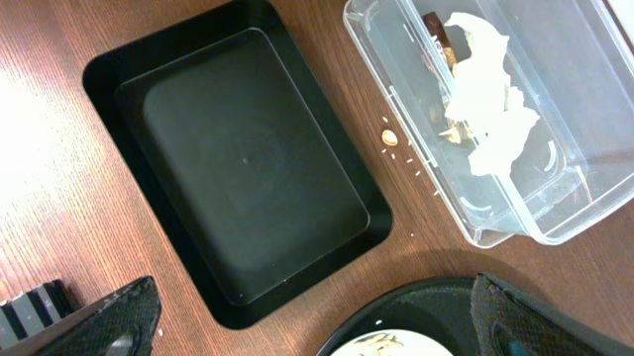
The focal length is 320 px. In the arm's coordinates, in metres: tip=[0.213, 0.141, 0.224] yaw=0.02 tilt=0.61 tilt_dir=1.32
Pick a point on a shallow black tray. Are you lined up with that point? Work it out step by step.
Shallow black tray: at (250, 171)
Spot straight below the gripper: (274, 242)
Error right in the image ≈ -0.027 m
Error up in the image ≈ 0.072 m
Image right, in the arm's axes = (cos(yaw), sin(yaw)) = (cos(0.02), sin(0.02)) = (1.000, 0.020)
Image up, in the arm's axes = (-sin(yaw), cos(yaw)) = (-0.020, 1.000)
Move = error right · image right + error up · image up = -0.027 · (1.000, 0.020) + 0.072 · (-0.020, 1.000) = (-0.028, 0.071) m
Target = tip + move = (0.213, 0.141) + (-0.028, 0.071) = (0.185, 0.212) m
Length of the move = √((-0.028)² + 0.071²) = 0.076 m
Lined up (within 0.02 m)? 0.076 ≥ 0.02, so no
